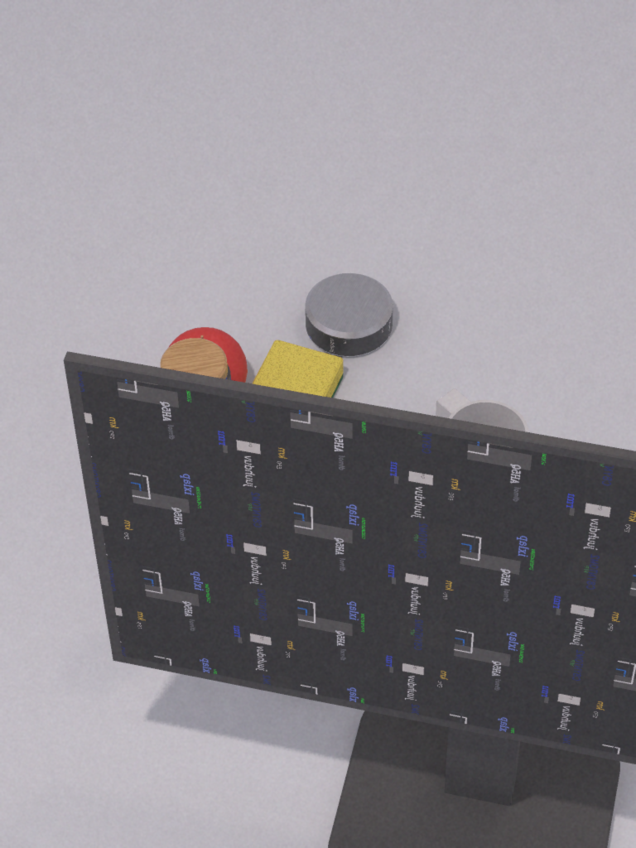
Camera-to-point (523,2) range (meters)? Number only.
2.37
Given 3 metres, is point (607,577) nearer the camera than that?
yes
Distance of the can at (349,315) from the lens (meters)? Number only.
2.03
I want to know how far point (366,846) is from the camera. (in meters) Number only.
1.70
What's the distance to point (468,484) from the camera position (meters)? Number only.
1.39
